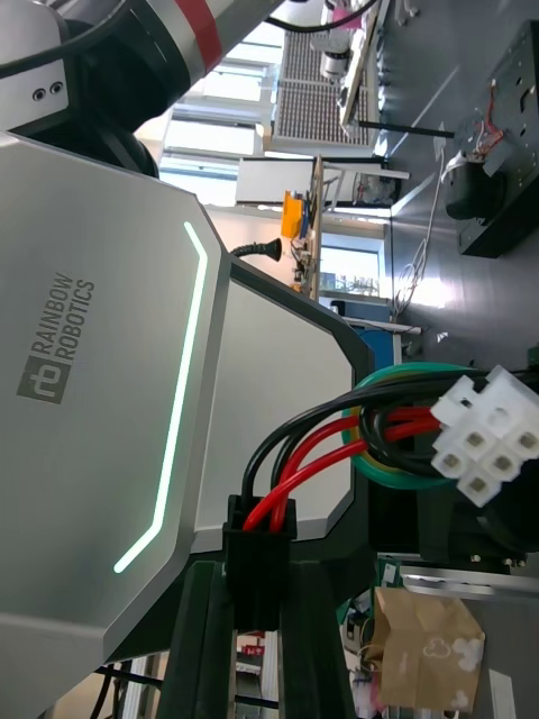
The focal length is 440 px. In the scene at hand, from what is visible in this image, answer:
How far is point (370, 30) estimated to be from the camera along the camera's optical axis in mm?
1944

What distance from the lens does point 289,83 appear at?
3.816 m

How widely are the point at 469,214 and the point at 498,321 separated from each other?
46.2 centimetres

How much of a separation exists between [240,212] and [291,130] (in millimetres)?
810

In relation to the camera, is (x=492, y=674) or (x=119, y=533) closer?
(x=119, y=533)

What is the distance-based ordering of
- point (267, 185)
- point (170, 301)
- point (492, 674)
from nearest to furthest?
point (170, 301) < point (492, 674) < point (267, 185)

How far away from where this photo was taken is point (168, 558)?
6.79 inches

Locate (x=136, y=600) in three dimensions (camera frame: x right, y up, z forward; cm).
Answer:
(-4.7, -8.9, 16.3)

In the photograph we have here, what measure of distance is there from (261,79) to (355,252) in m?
1.996

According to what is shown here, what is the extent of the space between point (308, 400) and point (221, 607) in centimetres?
16.4

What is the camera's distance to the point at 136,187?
0.222 meters

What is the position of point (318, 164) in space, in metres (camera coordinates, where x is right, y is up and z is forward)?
(0.432, 1.543, 3.455)

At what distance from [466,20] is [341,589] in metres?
3.036

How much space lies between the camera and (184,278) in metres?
0.218

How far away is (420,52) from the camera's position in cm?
299.1

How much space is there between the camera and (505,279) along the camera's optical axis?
70.84 inches

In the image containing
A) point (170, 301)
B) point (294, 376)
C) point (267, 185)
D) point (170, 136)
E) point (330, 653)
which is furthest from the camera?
point (170, 136)

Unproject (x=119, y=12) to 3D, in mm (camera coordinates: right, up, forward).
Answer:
(-98, 238, 299)

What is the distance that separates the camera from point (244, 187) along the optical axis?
152.72 inches

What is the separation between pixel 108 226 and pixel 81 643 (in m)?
0.171

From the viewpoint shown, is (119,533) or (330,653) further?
(119,533)

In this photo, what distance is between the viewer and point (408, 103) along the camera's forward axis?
3.157m

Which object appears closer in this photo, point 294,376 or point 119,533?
point 119,533
